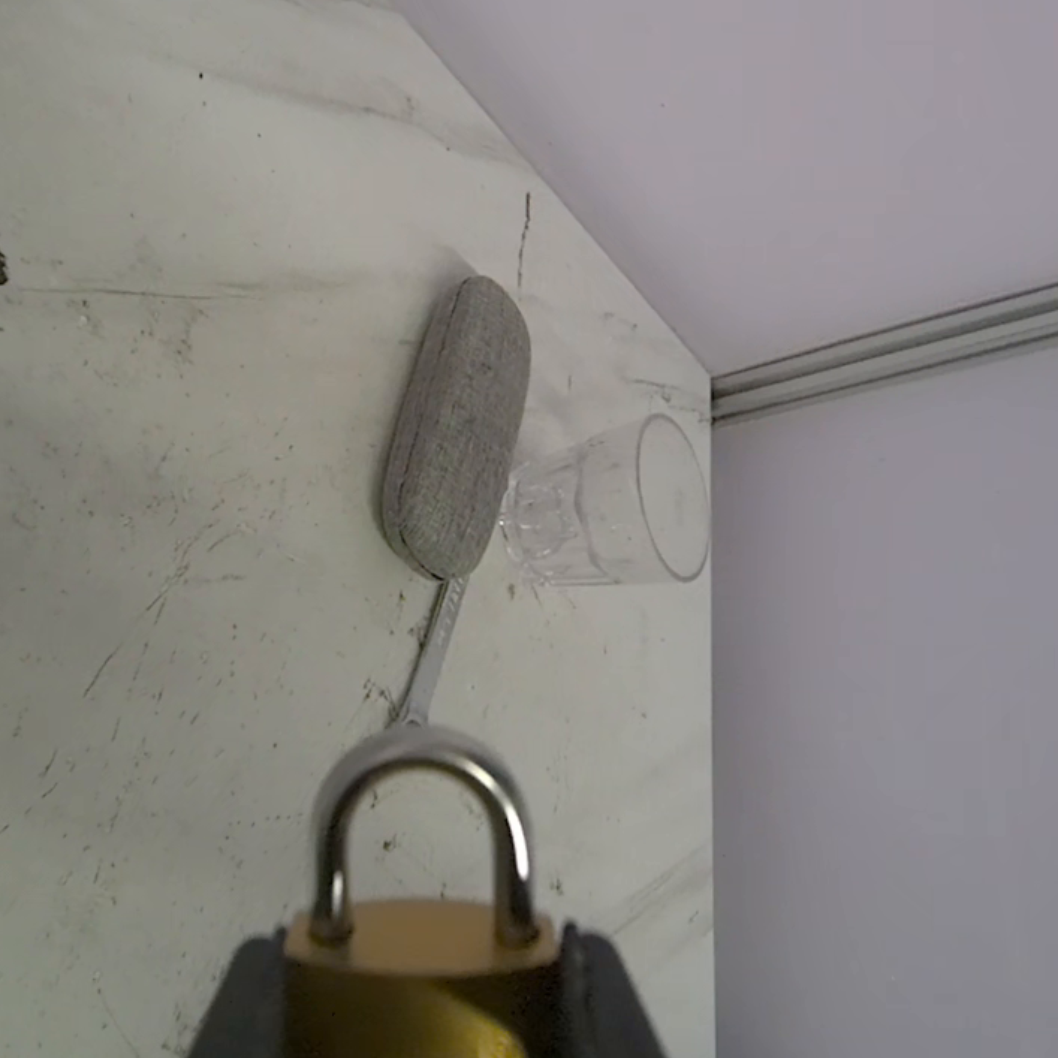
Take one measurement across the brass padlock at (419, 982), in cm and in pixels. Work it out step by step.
Real size ≈ 2.2 cm
Endpoints: (288, 982), (555, 982)
Apparent size = 555 − 288 = 267 px
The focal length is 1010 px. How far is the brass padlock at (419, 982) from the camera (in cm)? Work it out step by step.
Distance = focal length × real size / apparent size = 1010 × 2.2 / 267 = 8.3 cm
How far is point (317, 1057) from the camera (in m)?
0.083
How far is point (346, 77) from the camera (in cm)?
52.5
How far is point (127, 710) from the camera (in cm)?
35.2
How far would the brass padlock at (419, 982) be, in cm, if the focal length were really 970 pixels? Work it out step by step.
Distance = focal length × real size / apparent size = 970 × 2.2 / 267 = 8.0 cm
